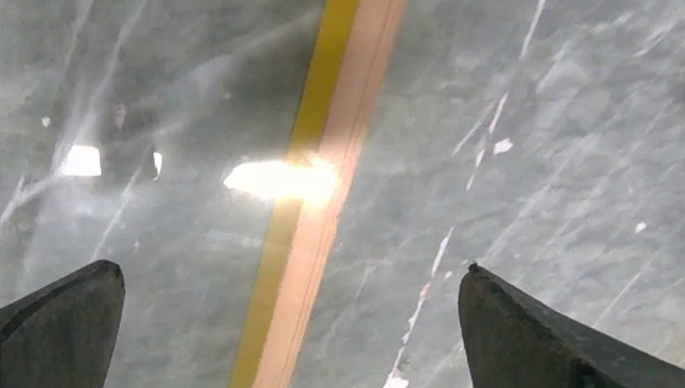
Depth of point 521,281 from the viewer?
29.0 centimetres.
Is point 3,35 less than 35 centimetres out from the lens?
Yep.
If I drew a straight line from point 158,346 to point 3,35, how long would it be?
12.0 centimetres.
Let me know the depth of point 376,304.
25.6 centimetres.
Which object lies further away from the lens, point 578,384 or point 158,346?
Point 158,346.
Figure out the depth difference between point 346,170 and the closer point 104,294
8.5 centimetres.
